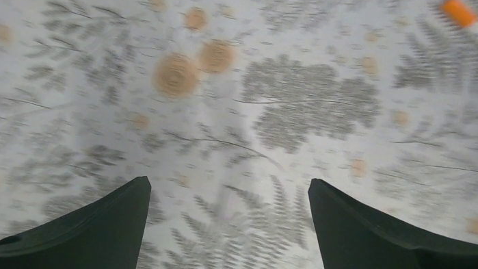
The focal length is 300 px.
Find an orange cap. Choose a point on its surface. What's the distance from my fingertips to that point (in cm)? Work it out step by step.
Where the fingertips would meet: at (231, 183), depth ≈ 14.9 cm
Orange cap: at (452, 7), depth ≈ 26.9 cm
Ahead = object depth - fingertip depth = 26.9 - 14.9 = 12.0 cm
Right of the fingertips ≈ 20.3 cm
Down from the fingertips ≈ -14.6 cm
Total distance = √(ahead² + right² + down²) = √(12.0² + 20.3² + (-14.6)²) = 27.7 cm
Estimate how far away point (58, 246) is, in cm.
7.0
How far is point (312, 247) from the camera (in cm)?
27.8
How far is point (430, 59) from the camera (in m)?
0.277
